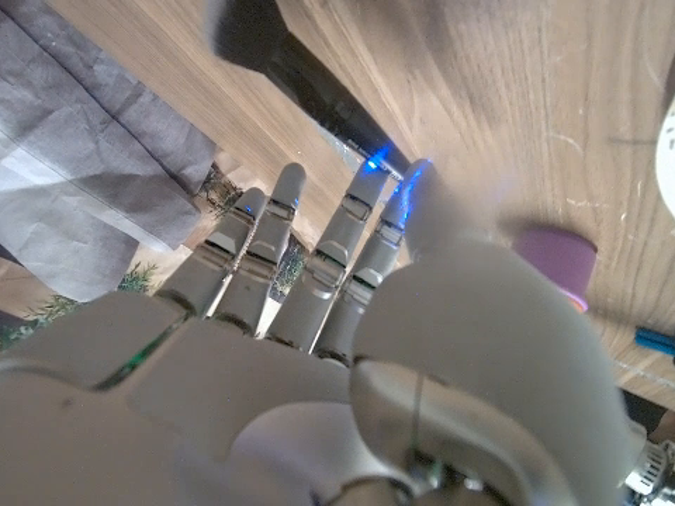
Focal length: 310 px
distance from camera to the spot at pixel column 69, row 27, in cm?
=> It's about 31.4 cm away.
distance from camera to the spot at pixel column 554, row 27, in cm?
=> It's about 12.5 cm away.
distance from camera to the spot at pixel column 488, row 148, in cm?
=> It's about 20.1 cm away.
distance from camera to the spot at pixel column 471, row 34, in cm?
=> It's about 14.0 cm away.
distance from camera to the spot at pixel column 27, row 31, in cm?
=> It's about 29.2 cm away.
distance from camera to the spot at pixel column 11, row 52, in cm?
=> It's about 28.7 cm away.
